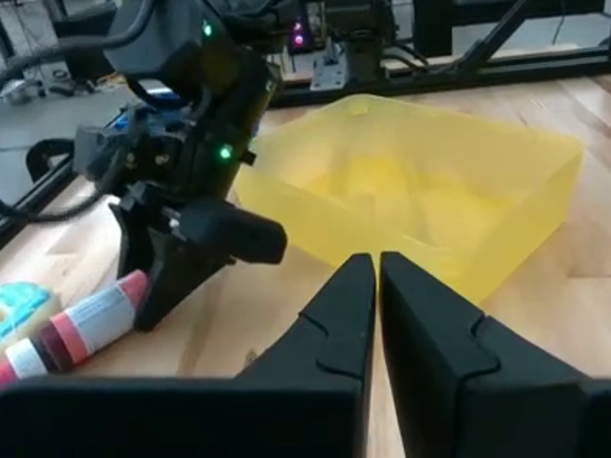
How far should you strafe to line up with the yellow bin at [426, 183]?
About 82 mm to the right.
what's the forward distance to the yellow bin from the fingertips along the gripper's pointing direction
371 mm more.
